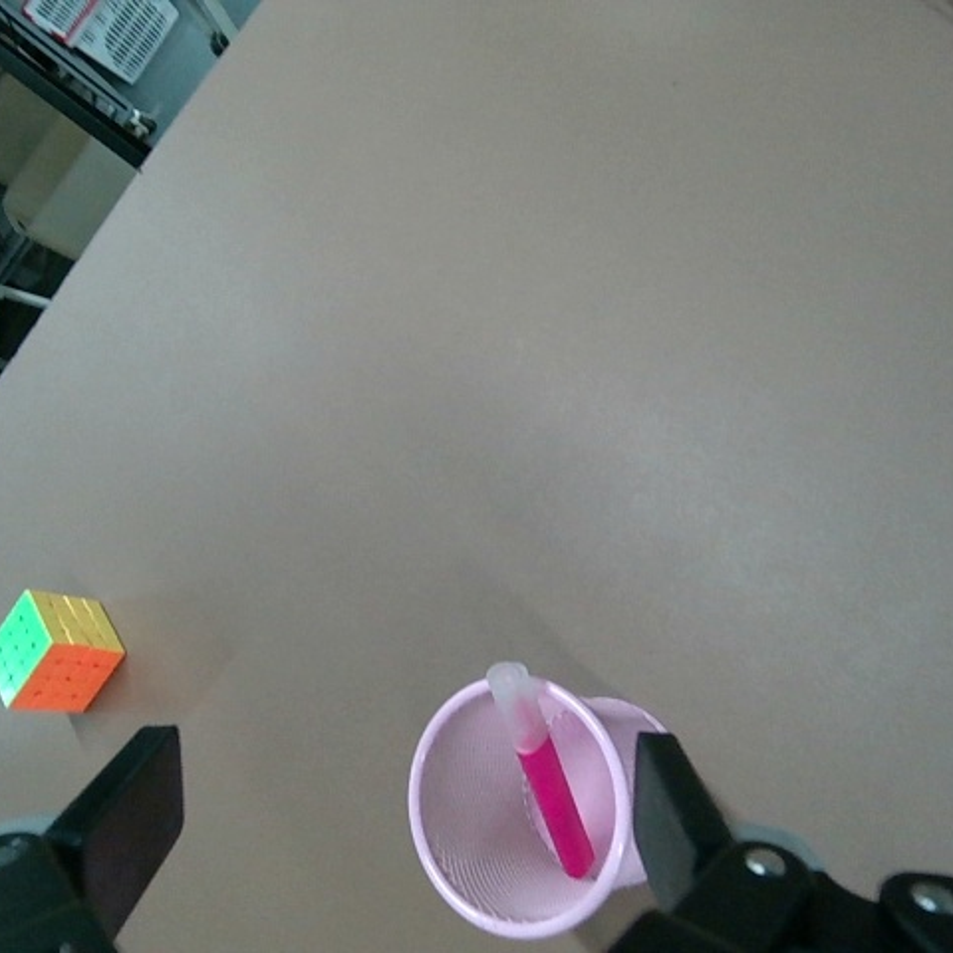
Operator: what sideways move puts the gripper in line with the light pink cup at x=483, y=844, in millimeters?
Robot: Around 22 millimeters to the right.
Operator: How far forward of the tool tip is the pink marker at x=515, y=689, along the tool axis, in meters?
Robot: The pink marker at x=515, y=689: 0.111 meters.
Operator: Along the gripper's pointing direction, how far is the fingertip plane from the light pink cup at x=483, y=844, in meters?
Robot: 0.152 meters ahead.
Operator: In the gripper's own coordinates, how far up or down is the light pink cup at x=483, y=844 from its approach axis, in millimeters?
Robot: Move the gripper 104 millimeters down.
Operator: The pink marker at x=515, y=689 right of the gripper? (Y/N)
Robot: Y
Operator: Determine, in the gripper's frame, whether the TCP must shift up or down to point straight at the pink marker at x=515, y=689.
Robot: It's down in the gripper's frame.
